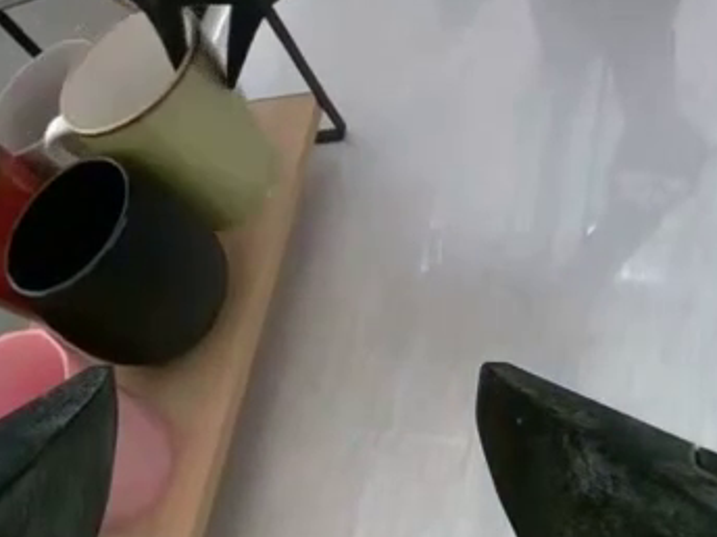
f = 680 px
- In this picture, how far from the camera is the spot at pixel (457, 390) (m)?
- It's roughly 0.377 meters from the lens.
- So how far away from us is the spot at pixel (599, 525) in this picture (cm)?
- Roughly 8.5 centimeters.
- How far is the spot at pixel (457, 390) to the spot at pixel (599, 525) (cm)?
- I get 29.5 centimeters.
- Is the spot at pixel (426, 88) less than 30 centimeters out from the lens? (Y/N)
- N
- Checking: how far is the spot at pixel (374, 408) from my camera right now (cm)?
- 39.0 centimeters or so.
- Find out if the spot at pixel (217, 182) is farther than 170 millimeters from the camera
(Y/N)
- Y
